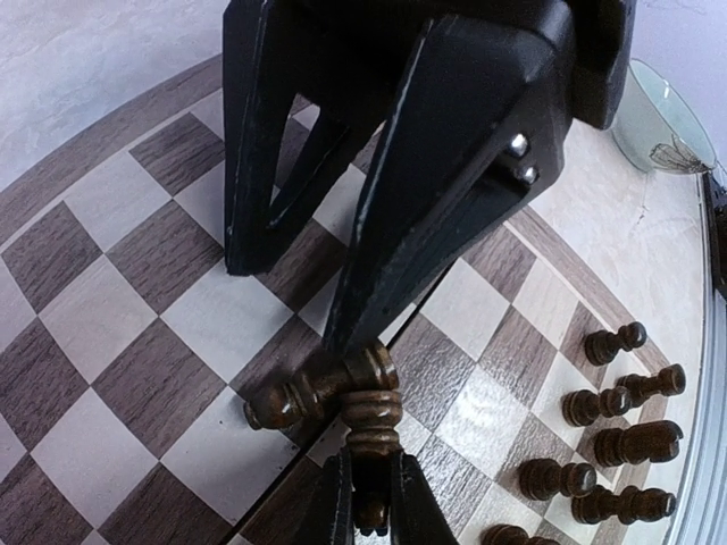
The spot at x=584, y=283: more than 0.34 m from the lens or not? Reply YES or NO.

NO

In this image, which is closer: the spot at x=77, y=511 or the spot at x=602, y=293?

Of the spot at x=602, y=293 and the spot at x=77, y=511, the one nearer the lens is the spot at x=77, y=511.

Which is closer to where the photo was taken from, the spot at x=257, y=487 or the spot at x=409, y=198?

Between the spot at x=257, y=487 and the spot at x=409, y=198, the one closer to the camera is the spot at x=409, y=198.

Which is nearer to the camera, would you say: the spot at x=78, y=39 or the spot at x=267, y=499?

Between the spot at x=78, y=39 and the spot at x=267, y=499, the lens is nearest to the spot at x=267, y=499.

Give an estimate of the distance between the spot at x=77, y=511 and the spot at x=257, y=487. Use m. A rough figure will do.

Taking depth into account, the spot at x=77, y=511 and the spot at x=257, y=487 are 0.06 m apart.

